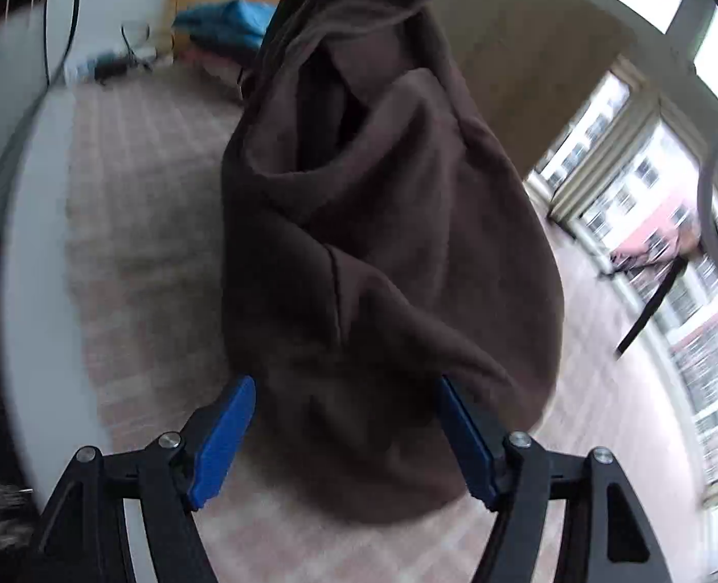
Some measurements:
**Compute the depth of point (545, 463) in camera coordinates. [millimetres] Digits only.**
64

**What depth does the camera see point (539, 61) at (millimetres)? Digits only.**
327

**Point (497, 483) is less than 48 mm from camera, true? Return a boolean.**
False

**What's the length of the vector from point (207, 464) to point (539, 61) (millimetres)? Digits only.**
574

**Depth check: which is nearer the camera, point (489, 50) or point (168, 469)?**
point (168, 469)

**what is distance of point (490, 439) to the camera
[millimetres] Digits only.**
77

